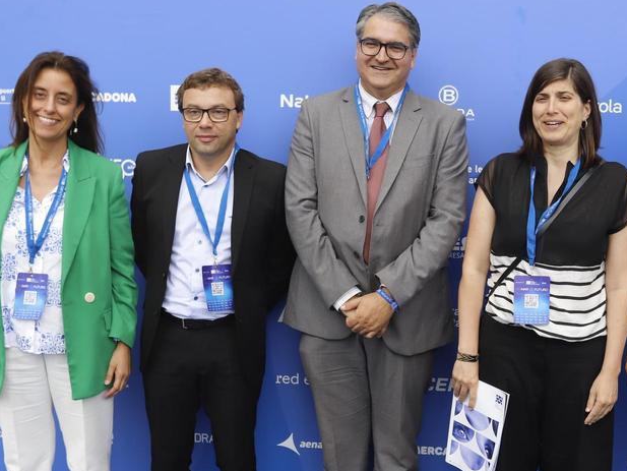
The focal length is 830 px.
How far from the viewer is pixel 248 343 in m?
2.73

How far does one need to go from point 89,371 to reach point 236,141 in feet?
3.03

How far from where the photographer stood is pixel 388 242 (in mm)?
2628

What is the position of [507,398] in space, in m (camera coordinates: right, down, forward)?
(0.57, 0.48, 2.40)

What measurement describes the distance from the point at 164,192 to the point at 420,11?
1.07 meters

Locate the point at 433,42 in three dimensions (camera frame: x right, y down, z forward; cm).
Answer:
(42, -67, 291)

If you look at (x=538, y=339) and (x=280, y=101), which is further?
(x=280, y=101)

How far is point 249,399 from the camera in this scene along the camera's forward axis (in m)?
2.77

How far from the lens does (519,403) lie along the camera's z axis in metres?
2.40

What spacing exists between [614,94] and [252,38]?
1.28 metres

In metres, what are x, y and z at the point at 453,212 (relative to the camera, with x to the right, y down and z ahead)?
(0.44, -0.07, 2.62)

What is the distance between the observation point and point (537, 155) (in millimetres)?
2441

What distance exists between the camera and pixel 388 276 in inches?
101

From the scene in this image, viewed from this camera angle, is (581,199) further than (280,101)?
No

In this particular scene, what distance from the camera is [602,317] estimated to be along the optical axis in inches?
93.6

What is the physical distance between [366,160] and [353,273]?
36 centimetres

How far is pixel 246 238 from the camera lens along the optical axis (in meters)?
2.70

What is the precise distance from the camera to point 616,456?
9.40ft

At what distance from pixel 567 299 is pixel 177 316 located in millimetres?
1236

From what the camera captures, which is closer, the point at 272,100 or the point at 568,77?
the point at 568,77

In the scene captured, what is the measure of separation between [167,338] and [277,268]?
0.43m
